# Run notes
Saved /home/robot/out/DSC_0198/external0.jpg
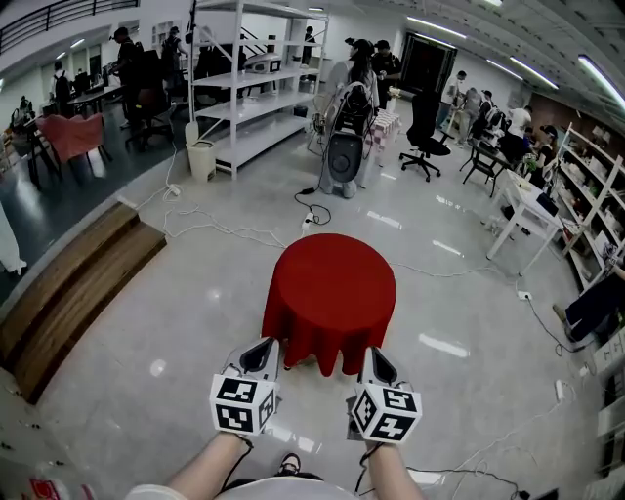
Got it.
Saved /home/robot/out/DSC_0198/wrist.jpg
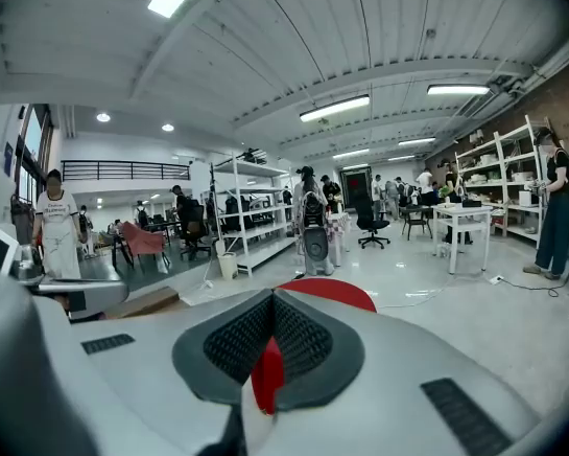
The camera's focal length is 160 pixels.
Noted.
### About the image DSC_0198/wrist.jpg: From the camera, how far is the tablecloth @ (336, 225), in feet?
~7.3 feet

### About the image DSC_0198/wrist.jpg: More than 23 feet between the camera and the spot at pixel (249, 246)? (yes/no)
no

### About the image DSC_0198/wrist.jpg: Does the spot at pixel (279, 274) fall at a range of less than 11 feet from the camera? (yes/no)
yes

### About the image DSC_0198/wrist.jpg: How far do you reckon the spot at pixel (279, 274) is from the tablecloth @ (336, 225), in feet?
~3.6 feet

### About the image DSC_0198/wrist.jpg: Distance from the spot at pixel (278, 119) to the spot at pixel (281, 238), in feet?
~8.9 feet

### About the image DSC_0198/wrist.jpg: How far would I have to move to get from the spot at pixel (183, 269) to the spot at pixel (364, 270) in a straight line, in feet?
~8.5 feet

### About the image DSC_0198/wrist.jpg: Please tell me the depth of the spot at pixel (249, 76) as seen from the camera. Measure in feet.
~5.0 feet

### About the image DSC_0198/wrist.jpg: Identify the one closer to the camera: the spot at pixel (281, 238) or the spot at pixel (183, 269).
the spot at pixel (183, 269)

